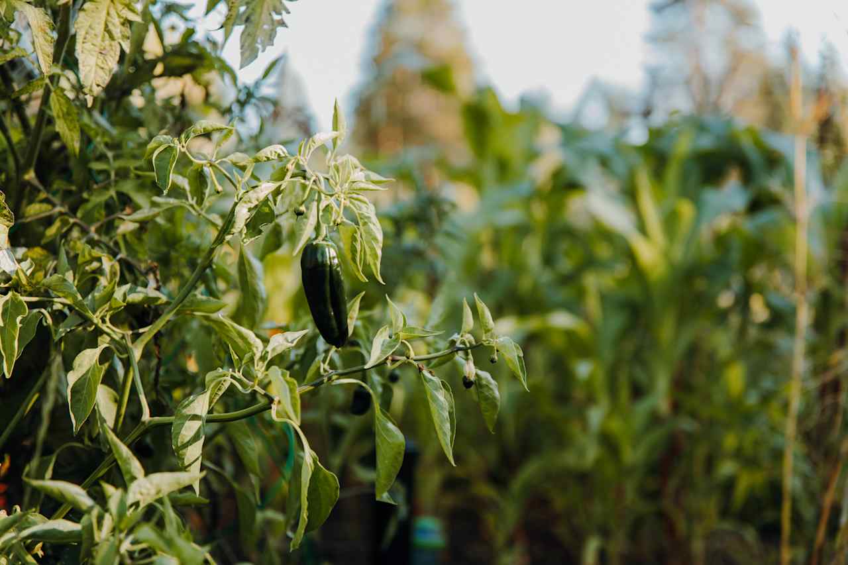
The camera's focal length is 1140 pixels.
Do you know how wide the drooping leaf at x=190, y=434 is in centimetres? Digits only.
2.2
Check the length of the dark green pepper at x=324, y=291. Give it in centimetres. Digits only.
7.3
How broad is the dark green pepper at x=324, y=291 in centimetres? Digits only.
2.6
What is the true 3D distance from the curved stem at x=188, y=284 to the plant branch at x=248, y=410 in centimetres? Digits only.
9.9
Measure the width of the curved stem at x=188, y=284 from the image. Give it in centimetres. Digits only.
0.6
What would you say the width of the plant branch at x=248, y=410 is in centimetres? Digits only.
0.7
